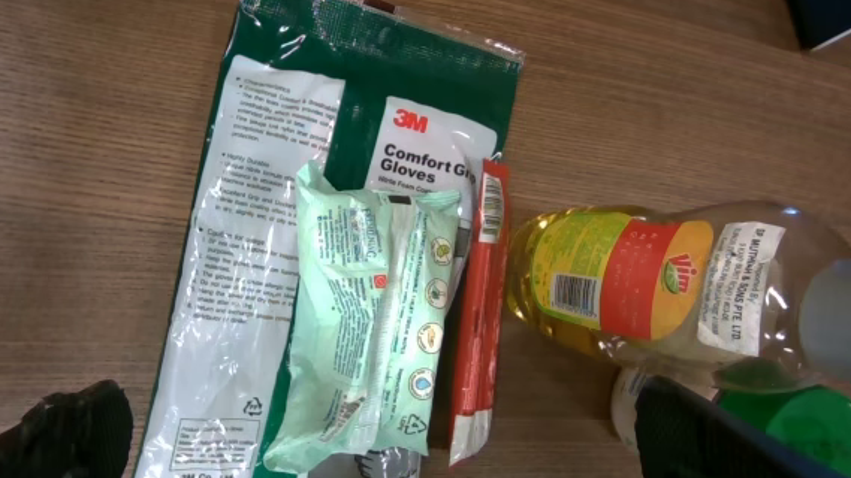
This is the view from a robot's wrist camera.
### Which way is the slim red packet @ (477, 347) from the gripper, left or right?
Right for the slim red packet @ (477, 347).

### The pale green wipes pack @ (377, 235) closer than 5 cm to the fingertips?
No

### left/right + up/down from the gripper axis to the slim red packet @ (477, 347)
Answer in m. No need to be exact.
The gripper should go 0.04 m to the right and 0.08 m down.

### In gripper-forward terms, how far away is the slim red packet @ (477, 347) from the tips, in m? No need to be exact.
Something like 0.11 m.

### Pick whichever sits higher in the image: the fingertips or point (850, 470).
The fingertips are higher in the image.

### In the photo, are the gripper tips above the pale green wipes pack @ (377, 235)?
No.

